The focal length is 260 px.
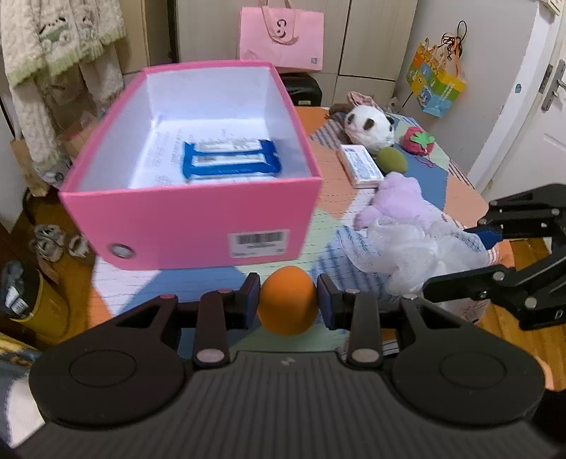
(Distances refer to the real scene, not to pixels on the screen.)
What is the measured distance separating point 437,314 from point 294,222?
0.484 ft

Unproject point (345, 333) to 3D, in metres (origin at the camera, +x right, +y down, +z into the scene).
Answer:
(0.054, 0.105, 0.219)

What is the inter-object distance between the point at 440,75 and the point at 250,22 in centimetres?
72.3

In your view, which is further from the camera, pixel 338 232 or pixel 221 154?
pixel 221 154

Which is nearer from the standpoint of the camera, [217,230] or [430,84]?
[217,230]

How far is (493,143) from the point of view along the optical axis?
2.277 feet

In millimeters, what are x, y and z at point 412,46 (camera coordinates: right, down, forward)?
(626, -850, 987)

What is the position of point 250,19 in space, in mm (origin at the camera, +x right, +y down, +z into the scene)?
(-130, -737, 768)

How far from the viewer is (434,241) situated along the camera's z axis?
0.493 ft

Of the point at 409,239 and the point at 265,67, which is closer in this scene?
the point at 409,239

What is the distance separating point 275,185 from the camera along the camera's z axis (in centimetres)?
17.9

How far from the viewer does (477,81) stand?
66.7 cm

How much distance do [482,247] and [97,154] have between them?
33.3 centimetres

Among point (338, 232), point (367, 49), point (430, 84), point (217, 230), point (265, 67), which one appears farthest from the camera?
point (367, 49)

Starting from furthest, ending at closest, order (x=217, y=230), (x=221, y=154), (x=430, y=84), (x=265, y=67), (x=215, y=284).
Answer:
(x=430, y=84) → (x=265, y=67) → (x=221, y=154) → (x=215, y=284) → (x=217, y=230)

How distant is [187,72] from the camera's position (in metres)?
0.346

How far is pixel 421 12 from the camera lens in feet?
2.781

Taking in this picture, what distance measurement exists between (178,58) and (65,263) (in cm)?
104.5

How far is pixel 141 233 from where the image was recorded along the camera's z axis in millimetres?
192

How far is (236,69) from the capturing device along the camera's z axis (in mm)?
360

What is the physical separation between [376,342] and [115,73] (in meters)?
1.324

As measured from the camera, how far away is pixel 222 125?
0.417 m

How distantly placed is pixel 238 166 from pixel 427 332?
29.3 cm
